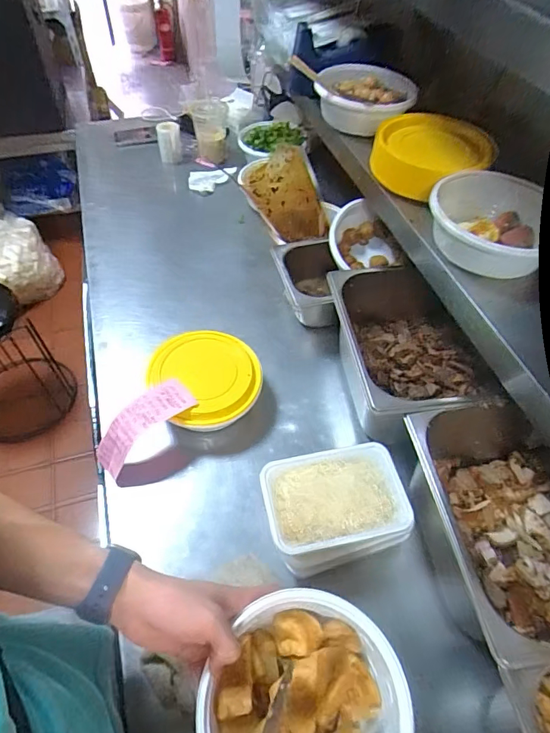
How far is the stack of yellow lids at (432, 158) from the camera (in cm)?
65.7
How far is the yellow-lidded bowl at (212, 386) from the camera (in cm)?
67.5
